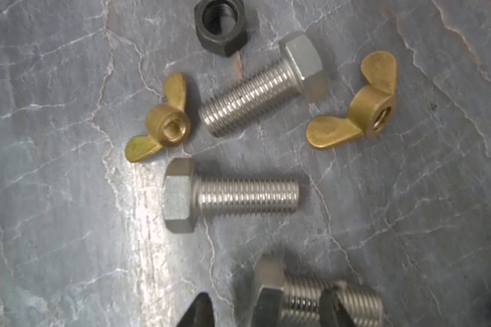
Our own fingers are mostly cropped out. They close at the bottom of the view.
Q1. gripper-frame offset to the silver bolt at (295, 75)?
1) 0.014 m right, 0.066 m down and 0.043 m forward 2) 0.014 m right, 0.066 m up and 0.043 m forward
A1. 2) 0.014 m right, 0.066 m up and 0.043 m forward

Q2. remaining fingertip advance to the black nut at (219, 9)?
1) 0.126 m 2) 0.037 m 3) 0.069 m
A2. 3) 0.069 m

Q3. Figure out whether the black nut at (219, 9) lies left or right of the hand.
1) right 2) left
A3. 2) left

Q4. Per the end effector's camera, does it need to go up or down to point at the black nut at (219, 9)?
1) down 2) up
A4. 2) up

